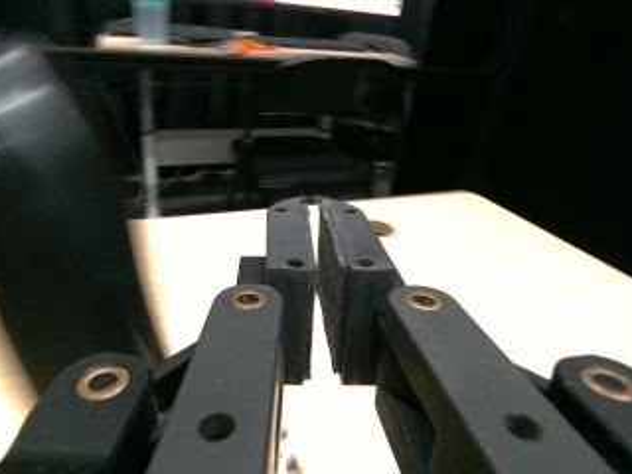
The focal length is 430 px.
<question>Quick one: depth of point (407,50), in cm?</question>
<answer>It's about 173.1 cm away.</answer>
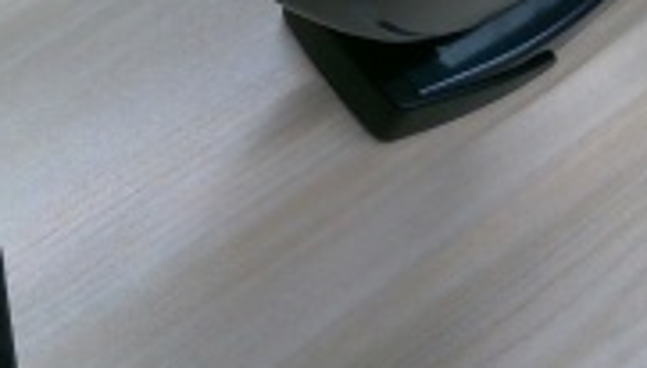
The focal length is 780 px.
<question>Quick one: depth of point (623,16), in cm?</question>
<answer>It's about 20.8 cm away.</answer>
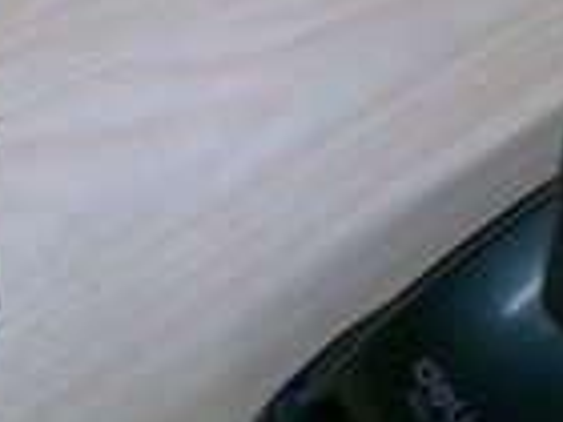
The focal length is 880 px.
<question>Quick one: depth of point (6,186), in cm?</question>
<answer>It's about 19.7 cm away.</answer>
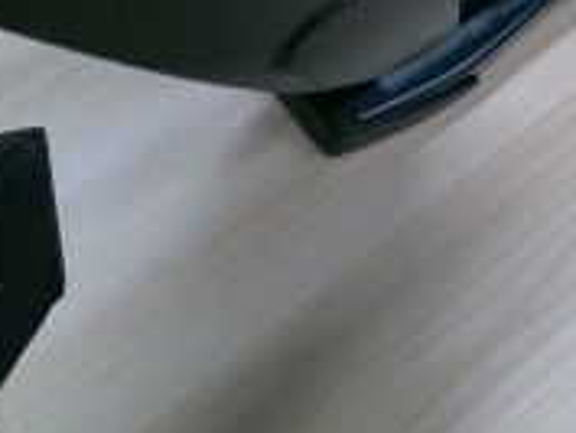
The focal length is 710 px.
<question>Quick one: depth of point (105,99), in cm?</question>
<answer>It's about 19.8 cm away.</answer>
